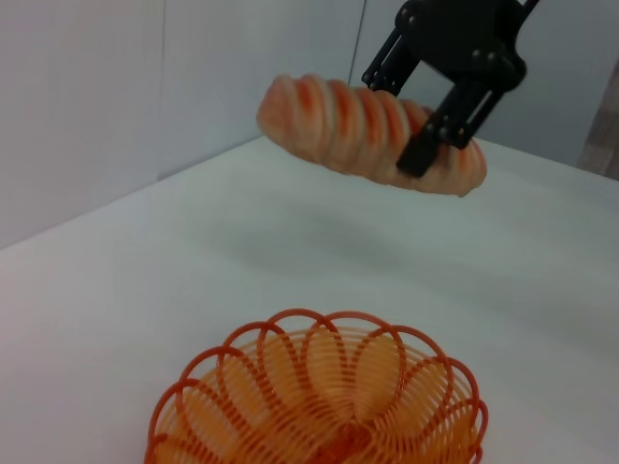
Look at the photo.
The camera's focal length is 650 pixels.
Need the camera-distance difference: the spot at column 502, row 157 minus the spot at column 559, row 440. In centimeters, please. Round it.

39 cm

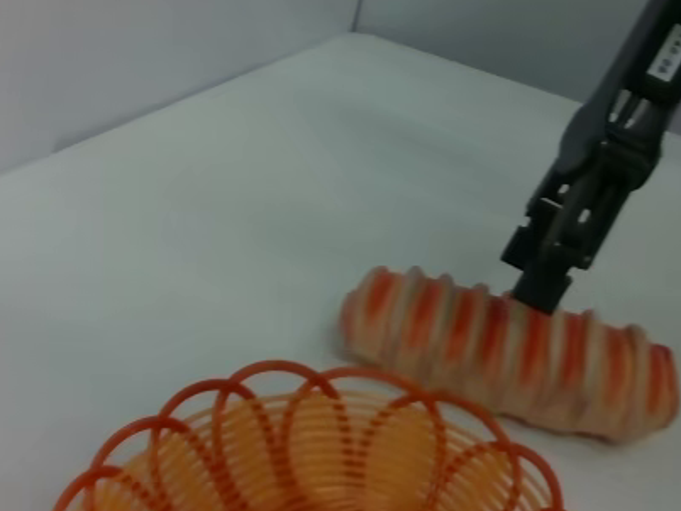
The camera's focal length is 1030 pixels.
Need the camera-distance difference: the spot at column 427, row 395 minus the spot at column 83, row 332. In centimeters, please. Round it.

-6 cm

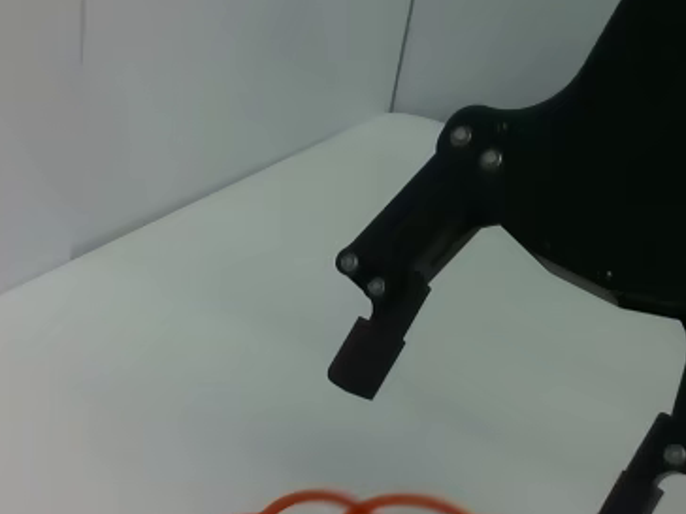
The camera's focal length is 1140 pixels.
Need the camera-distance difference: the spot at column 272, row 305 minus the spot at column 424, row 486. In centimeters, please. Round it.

12 cm

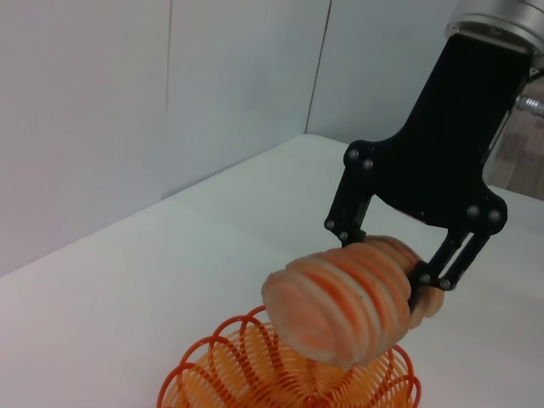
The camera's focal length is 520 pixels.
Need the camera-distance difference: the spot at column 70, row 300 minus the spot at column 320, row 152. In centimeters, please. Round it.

-39 cm

